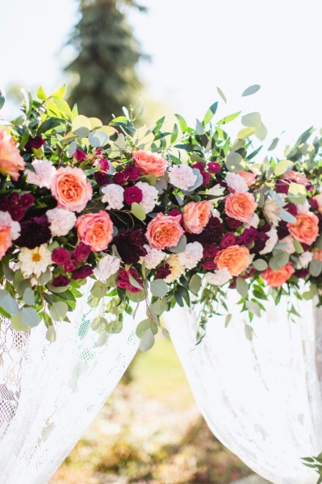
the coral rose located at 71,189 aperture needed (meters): 0.08
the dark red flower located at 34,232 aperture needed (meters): 0.07
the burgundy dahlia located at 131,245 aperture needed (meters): 0.06
